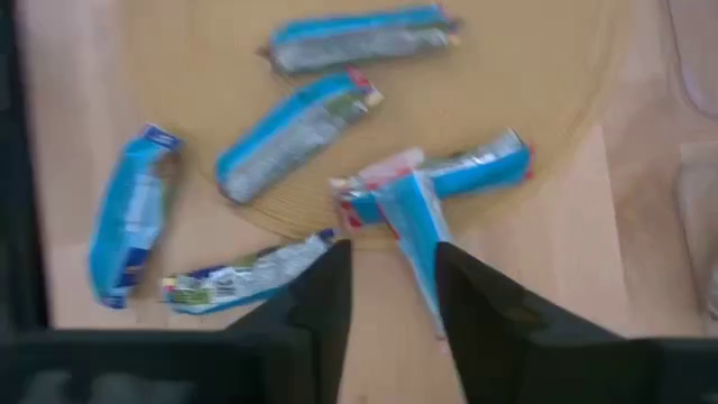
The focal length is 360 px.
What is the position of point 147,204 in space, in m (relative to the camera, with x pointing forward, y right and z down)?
(0.257, -0.150, 0.002)

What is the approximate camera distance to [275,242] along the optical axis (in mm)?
265

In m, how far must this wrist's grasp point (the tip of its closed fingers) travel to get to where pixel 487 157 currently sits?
0.15

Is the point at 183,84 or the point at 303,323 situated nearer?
the point at 303,323

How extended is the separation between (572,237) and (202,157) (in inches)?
10.73

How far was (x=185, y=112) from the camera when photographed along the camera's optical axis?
270mm

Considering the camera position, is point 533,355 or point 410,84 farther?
point 410,84

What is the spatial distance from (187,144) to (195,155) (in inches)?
0.41

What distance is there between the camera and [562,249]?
9.95 inches

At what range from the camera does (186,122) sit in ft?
0.88

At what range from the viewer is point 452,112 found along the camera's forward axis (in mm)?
259

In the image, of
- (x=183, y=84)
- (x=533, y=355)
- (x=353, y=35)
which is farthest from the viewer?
(x=183, y=84)

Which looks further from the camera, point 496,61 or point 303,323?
point 496,61

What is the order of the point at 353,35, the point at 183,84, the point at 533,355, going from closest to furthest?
1. the point at 533,355
2. the point at 353,35
3. the point at 183,84

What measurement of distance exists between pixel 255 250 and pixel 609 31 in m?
0.30

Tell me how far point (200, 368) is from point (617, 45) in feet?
1.05

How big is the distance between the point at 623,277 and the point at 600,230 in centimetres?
3.6

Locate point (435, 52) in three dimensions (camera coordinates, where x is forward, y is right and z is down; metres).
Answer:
(0.261, 0.057, -0.108)

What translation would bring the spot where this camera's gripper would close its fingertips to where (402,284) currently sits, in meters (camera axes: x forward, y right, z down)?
(0.150, 0.022, 0.041)

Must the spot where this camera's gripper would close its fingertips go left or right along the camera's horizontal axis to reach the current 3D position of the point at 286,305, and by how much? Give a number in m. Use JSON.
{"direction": "left", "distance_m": 0.023}

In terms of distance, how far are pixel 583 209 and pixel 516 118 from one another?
79mm

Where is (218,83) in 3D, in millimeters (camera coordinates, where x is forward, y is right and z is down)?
(269, -103, -88)

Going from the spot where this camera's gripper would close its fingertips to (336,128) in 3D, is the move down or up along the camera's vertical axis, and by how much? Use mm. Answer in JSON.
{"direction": "up", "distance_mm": 70}

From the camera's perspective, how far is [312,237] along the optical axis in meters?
0.24

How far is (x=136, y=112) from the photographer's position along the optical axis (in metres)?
0.27

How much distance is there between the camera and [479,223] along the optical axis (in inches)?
10.12

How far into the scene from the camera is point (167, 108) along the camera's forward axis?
271mm
